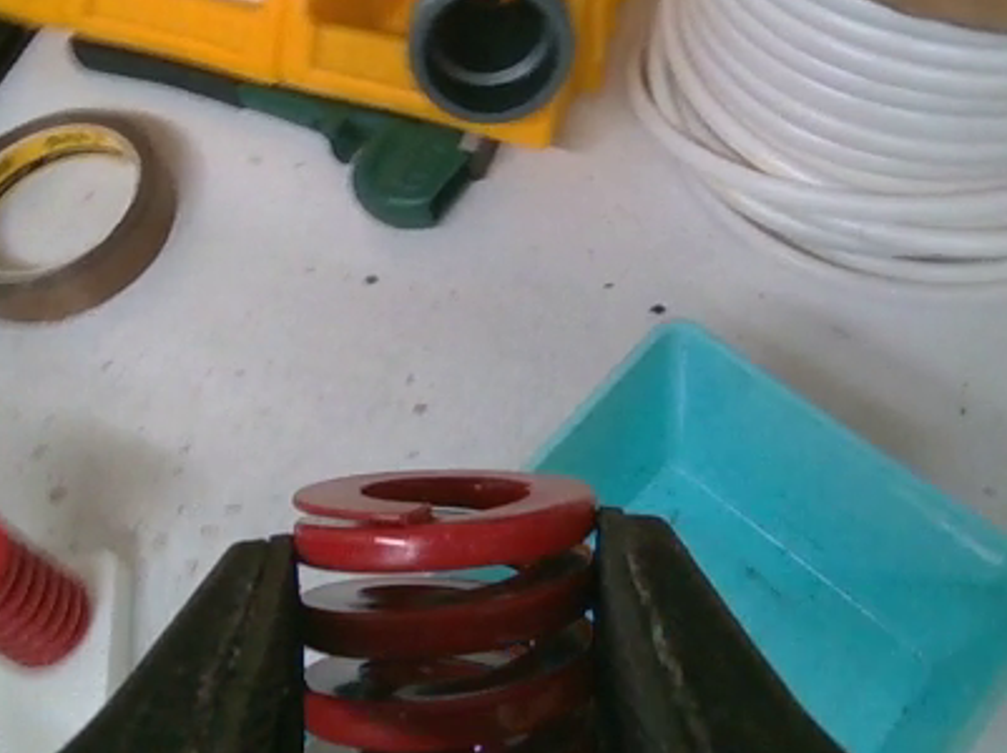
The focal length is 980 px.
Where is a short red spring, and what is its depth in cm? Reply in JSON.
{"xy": [448, 696], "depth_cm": 8.5}
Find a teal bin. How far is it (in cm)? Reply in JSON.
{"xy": [895, 608], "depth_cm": 25.9}
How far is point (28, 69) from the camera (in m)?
0.476
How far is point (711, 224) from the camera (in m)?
0.361
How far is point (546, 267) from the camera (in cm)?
36.1
